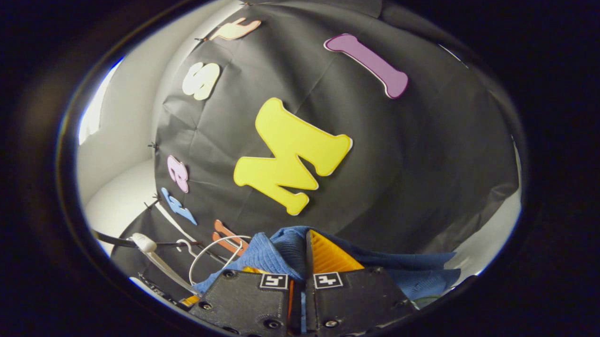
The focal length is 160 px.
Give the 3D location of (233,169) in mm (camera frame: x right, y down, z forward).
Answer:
(-243, 2, 513)

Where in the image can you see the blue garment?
[276,253]

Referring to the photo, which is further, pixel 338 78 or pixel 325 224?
pixel 325 224

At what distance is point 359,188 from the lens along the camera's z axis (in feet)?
1.484

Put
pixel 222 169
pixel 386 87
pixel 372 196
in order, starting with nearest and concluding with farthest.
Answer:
pixel 386 87 < pixel 372 196 < pixel 222 169

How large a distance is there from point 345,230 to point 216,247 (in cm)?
80.1

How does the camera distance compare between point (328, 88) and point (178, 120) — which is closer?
point (328, 88)

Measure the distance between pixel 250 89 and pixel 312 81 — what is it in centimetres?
20.4

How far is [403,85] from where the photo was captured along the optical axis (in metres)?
0.324

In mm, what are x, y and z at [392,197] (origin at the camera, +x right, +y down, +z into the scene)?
(321, 111, 446)

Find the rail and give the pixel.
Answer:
(115,241)

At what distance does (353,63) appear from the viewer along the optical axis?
1.095ft

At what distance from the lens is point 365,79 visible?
34.6cm

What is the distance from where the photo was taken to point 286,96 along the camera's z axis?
40.5 cm

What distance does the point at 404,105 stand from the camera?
0.349 meters

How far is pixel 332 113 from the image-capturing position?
0.399 m

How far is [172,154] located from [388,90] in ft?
3.180

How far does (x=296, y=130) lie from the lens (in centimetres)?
42.5

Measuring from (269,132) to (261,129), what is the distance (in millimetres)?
28

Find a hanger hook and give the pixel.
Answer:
(186, 242)
